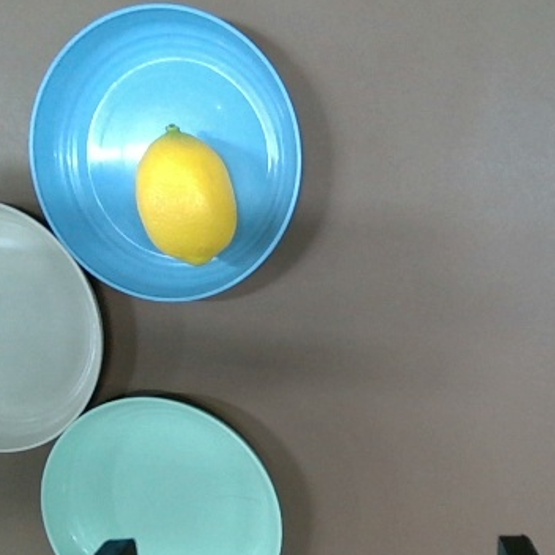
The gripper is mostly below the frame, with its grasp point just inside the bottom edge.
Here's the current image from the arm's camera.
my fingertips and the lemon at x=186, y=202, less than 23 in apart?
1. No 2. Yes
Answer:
2
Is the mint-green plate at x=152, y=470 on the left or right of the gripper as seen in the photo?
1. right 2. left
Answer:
2
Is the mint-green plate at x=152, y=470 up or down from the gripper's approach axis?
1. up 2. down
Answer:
2
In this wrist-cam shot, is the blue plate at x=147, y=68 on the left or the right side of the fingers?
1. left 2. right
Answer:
1
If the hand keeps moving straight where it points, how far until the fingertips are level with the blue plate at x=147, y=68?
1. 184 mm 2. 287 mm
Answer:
2
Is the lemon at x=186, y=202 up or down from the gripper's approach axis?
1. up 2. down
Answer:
1
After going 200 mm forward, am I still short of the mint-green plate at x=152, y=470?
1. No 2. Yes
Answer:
2
